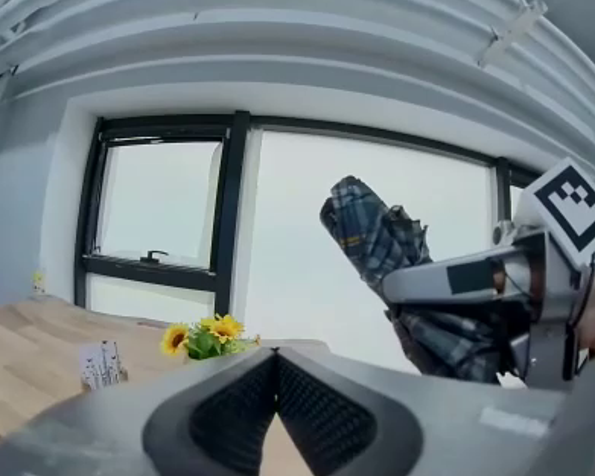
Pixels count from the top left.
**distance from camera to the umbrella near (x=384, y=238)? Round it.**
Looking through the camera, the umbrella near (x=384, y=238) is about 7 in away.

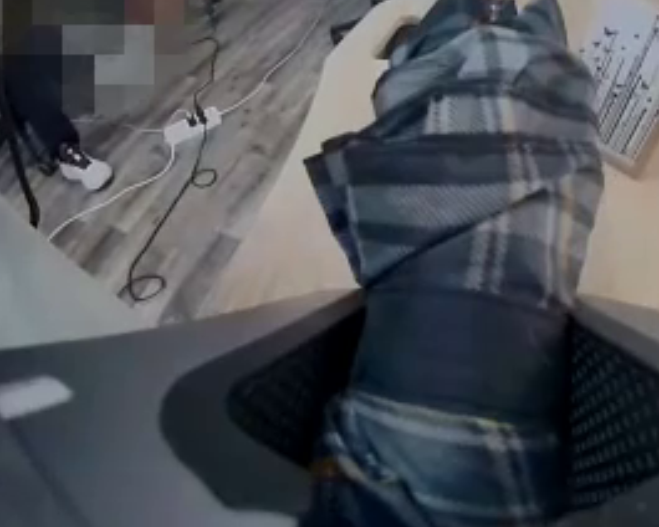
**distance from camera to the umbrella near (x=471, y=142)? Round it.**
Looking through the camera, the umbrella near (x=471, y=142) is about 3 in away.

